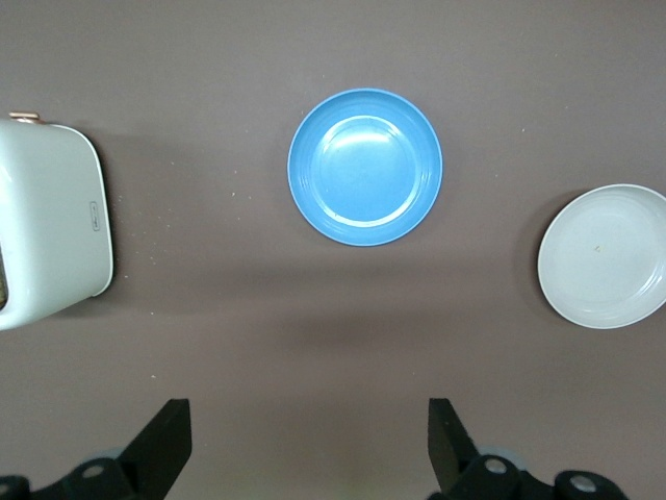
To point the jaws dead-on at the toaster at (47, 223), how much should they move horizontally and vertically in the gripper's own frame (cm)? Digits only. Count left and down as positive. [+30.3, -7.2]
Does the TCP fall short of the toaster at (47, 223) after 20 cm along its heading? Yes.
